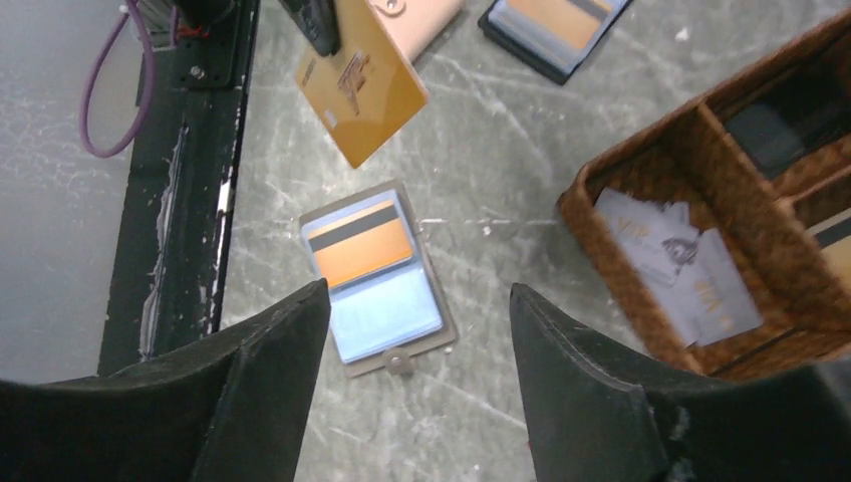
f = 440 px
- so is the thin credit card seen at (361, 243) within 300 millimetres of the fingertips in a straight line or what?
A) Yes B) No
- A)
- in the image, relative to the gold card seen at (361, 85), is the wicker basket seen at (680, 163) left or right?
A) right B) left
- A)
- The direction from the wicker basket seen at (680, 163) to the thin credit card seen at (361, 243) in the image: down or up?
A) down B) up
- A)
- Destination is the wicker basket seen at (680, 163). Moving the gold card seen at (361, 85) there: closer to the camera or farther from the camera?
A) farther B) closer
- A)
